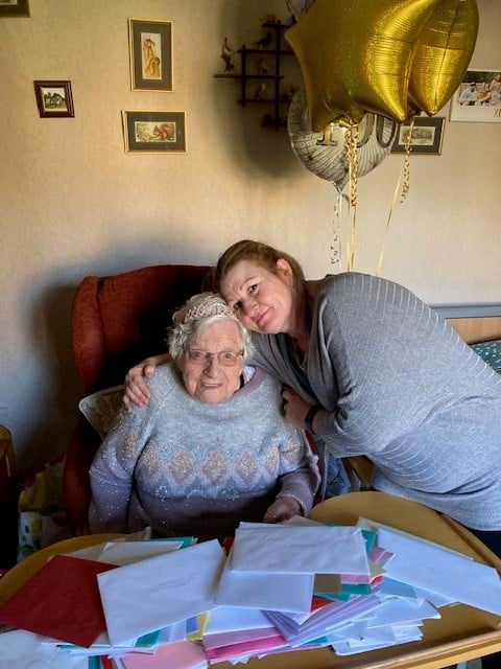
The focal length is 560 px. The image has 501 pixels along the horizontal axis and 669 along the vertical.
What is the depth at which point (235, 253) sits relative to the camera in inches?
55.2

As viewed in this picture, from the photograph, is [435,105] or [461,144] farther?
[461,144]

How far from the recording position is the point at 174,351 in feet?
4.88

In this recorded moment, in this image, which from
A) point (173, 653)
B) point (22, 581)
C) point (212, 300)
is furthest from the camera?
point (212, 300)

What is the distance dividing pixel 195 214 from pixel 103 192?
34 centimetres

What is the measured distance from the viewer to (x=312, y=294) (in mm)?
1442

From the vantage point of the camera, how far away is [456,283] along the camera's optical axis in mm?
2508

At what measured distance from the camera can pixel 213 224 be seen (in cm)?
216

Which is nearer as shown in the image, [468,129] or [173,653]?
[173,653]

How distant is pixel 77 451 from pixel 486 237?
190cm

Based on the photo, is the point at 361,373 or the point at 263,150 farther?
the point at 263,150

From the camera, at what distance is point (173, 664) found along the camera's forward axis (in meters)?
0.89

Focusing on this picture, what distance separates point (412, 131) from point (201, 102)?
845mm

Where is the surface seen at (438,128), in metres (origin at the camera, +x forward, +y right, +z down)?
(2.26, 0.75, -0.82)

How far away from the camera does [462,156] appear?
2324 mm

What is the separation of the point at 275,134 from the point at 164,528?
1435 millimetres

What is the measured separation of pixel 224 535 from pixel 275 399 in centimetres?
39

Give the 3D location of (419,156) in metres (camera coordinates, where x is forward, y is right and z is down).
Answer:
(2.28, 0.68, -0.72)

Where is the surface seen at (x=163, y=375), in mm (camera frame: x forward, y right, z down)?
(1508, -233, 110)

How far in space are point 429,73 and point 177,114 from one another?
0.86m

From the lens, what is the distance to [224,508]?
4.93 ft

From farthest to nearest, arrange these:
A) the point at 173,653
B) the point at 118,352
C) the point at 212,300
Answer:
the point at 118,352
the point at 212,300
the point at 173,653
